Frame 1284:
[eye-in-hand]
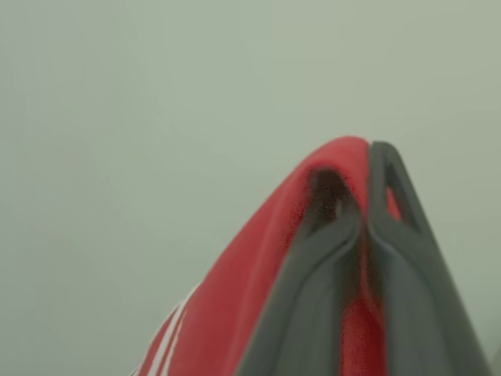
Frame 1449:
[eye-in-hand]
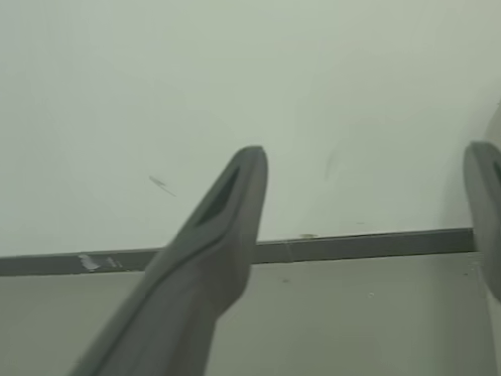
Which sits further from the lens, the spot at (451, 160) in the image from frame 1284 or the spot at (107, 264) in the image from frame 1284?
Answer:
The spot at (107, 264) in the image from frame 1284.
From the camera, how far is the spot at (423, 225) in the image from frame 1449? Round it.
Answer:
26 in.
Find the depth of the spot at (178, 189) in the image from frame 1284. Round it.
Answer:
27 in.
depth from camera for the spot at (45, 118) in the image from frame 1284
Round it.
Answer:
28 in.
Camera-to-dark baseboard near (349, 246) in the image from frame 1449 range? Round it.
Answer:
28 in.
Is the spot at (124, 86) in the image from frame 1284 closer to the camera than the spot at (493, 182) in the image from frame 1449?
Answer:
No.
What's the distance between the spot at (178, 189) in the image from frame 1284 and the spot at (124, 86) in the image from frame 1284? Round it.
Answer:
6 in.
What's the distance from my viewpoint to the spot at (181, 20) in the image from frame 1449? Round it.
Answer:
22 in.
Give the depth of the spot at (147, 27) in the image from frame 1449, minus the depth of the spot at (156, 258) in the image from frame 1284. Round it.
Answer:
-6 in.
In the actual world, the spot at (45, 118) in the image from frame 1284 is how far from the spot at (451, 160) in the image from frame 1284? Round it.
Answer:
21 in.
